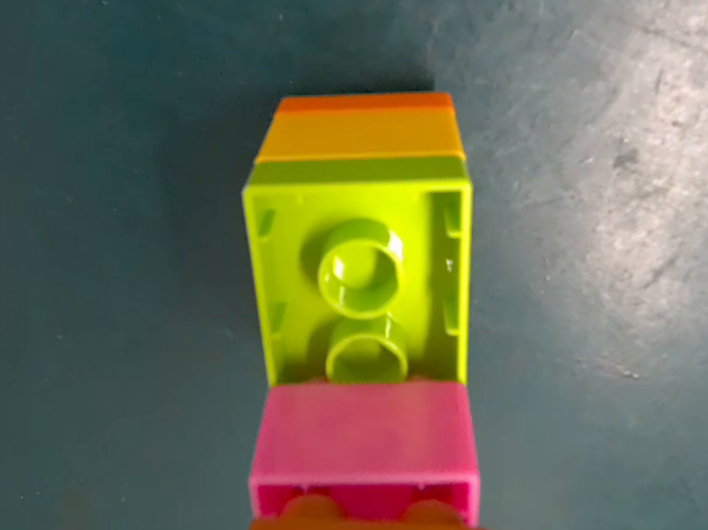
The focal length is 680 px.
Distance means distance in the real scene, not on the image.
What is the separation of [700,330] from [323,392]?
96 millimetres

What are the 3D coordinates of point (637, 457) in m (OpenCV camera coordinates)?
(0.072, 0.045, 0.170)

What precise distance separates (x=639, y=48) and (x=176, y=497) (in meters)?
0.15

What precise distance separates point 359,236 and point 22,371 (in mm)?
108

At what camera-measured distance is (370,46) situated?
0.410 feet

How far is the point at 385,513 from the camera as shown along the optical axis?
9.7 cm

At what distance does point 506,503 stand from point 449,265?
10.2 cm

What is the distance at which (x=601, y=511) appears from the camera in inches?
7.07

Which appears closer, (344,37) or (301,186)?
(301,186)

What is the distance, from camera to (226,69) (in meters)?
0.13

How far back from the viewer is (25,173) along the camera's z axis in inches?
5.51

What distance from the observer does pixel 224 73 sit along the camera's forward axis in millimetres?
129

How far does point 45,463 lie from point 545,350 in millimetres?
128

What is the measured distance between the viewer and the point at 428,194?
0.10 meters

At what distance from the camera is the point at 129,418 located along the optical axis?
0.558 ft

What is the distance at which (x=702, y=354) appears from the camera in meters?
0.15

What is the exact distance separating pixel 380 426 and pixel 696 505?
12.3 cm

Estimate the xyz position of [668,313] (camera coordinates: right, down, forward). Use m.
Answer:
(0.070, 0.010, 0.149)

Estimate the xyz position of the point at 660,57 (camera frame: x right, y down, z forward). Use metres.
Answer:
(0.057, -0.036, 0.123)
